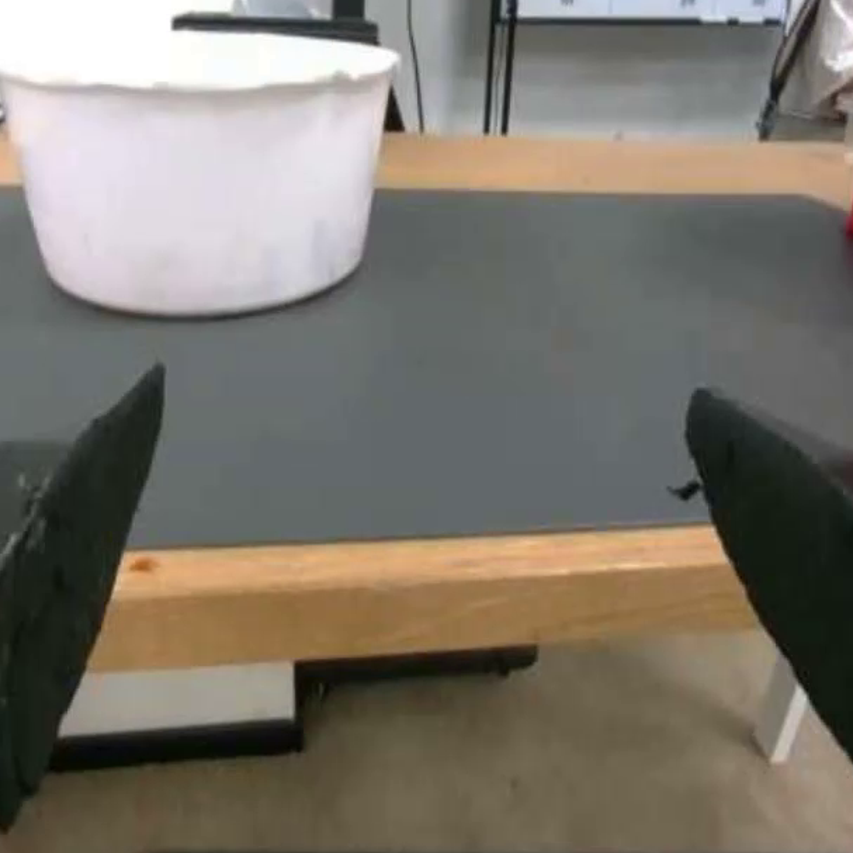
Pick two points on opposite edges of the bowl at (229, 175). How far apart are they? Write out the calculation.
Physical size ≈ 19.0 cm
Edge pixels: (11, 143), (373, 196)
Size in the image = √((373 − 11)² + (196 − 143)²) = 366 px
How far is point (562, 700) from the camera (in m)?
1.24
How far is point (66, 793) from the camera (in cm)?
106.6
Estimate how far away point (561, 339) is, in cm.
36.0
